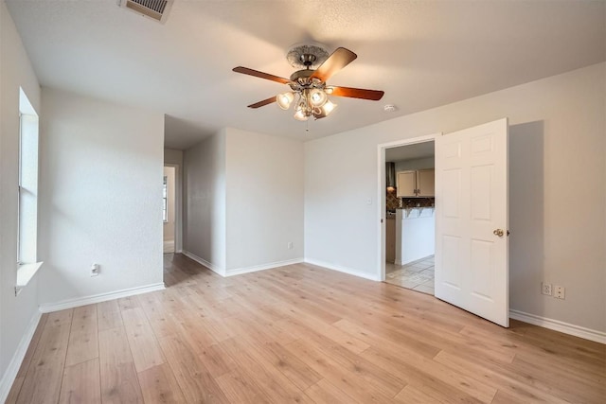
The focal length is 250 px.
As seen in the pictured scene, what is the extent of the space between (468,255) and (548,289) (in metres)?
0.70

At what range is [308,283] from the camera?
3.80m

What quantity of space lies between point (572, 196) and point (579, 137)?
1.75ft

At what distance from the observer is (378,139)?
12.8 ft

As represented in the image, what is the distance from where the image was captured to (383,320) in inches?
103

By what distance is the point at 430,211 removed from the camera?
222 inches

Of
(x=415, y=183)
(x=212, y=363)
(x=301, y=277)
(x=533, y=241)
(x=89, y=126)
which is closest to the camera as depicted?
(x=212, y=363)

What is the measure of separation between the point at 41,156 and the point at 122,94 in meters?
1.08

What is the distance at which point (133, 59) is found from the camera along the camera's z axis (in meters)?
2.12

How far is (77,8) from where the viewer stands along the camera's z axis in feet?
5.19

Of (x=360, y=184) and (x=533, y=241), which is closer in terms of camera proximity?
(x=533, y=241)

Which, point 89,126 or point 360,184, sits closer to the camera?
point 89,126

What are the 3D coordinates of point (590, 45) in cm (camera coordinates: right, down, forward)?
(220, -120, 195)

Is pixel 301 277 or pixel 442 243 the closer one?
pixel 442 243

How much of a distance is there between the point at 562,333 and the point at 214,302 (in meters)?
3.54

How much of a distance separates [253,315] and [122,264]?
1.86 meters

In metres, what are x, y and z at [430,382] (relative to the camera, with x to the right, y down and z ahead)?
(0.86, 1.22, 1.72)

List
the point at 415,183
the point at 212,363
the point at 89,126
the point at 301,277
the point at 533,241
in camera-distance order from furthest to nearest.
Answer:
the point at 415,183
the point at 301,277
the point at 89,126
the point at 533,241
the point at 212,363

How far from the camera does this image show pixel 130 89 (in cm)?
271

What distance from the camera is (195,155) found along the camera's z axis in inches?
214

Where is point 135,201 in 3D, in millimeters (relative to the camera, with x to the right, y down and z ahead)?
(-2165, -12, 3293)

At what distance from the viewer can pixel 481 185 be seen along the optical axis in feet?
8.77

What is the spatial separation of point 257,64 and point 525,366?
3.17 meters
